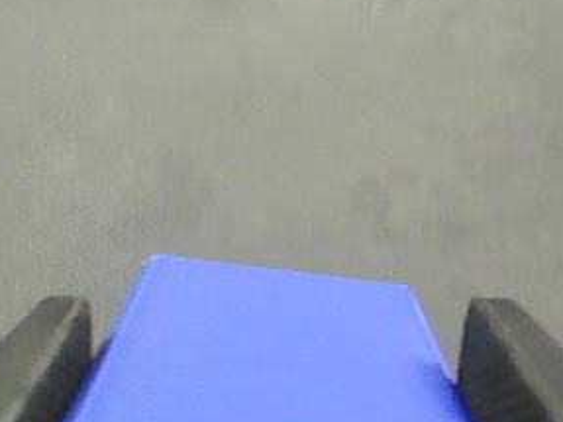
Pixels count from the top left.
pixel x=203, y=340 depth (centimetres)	12.0
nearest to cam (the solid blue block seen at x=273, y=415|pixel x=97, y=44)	solid blue block seen at x=273, y=415
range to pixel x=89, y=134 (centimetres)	52.4
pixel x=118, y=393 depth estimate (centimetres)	10.6
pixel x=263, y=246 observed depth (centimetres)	47.2
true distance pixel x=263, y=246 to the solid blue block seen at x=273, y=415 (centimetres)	37.0
